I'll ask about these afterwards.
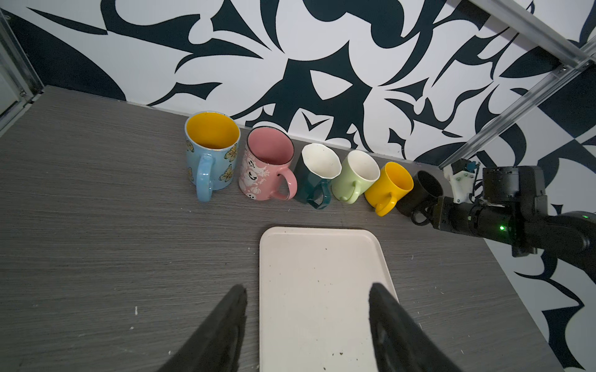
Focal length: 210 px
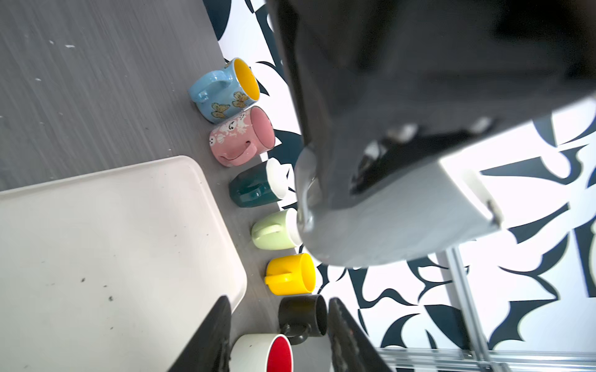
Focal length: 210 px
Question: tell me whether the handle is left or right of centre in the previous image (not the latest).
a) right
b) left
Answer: b) left

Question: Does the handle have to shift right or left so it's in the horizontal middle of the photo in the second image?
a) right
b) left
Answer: a) right

